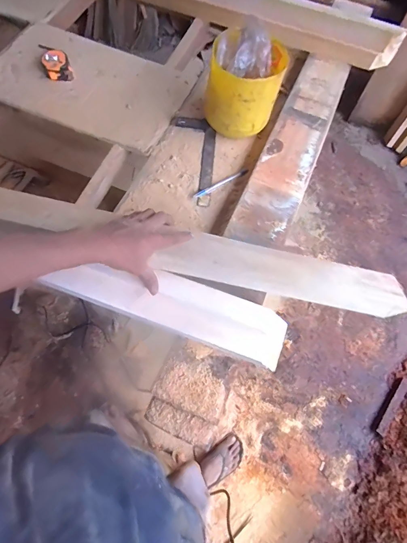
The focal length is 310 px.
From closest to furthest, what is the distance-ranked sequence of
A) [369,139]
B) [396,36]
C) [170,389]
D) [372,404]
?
[170,389]
[396,36]
[372,404]
[369,139]

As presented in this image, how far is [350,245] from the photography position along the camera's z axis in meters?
1.583

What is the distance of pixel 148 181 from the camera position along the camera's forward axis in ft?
2.325

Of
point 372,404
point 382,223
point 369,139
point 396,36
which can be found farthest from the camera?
point 369,139

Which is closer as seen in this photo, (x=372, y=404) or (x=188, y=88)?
(x=188, y=88)

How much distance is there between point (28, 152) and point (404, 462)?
204.9 cm

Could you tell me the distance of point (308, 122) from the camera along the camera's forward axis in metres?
0.754

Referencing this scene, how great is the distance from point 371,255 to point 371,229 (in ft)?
0.515

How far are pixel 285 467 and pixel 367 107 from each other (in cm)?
200.5

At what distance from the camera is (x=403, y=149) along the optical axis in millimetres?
1821

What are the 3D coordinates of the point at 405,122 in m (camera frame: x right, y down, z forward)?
(1.100, -0.811, 1.700)

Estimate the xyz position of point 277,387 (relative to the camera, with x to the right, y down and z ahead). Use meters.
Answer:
(0.311, 0.489, 1.315)

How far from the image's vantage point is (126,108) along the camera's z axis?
79.2cm

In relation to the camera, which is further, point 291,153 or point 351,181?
point 351,181

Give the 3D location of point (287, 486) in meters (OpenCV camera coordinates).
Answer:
(0.313, 0.797, 1.157)

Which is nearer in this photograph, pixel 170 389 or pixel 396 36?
pixel 170 389

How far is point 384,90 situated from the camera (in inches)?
71.33

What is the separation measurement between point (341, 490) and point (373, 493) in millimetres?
111

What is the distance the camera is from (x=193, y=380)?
0.516 m

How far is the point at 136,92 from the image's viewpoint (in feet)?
2.697

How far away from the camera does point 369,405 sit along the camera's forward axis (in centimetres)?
130.6

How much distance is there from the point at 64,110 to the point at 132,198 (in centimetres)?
31.3

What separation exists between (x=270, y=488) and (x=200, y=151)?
1.186 m
